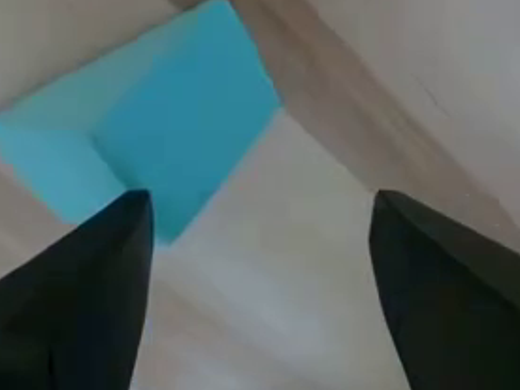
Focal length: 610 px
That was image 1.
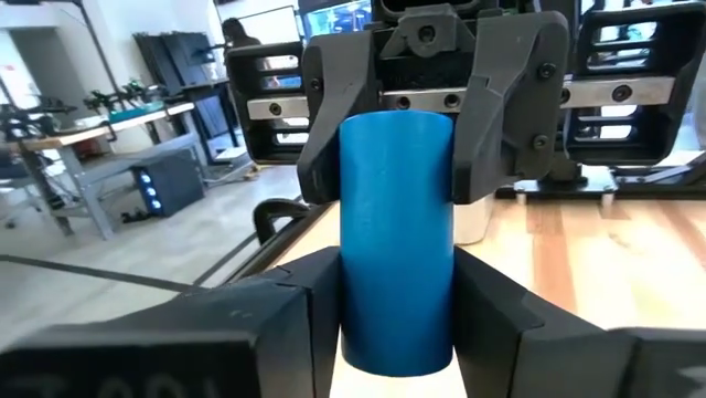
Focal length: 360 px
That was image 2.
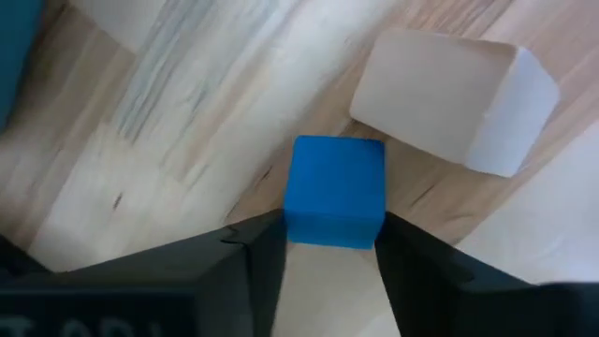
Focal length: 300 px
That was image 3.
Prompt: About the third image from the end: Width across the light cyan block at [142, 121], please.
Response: 0.036 metres.

